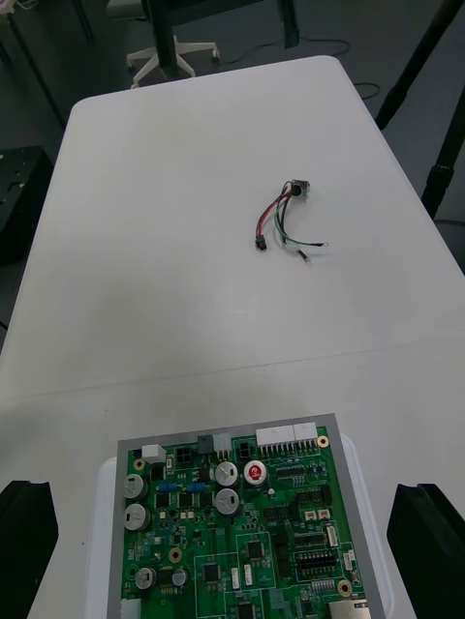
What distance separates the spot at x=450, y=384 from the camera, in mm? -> 460 millimetres from the camera.
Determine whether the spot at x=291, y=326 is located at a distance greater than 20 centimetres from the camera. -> Yes.
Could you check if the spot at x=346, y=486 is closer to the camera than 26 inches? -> Yes.
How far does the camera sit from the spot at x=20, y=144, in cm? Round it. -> About 247 centimetres from the camera.
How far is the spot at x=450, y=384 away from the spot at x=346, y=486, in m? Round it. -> Around 0.25 metres.
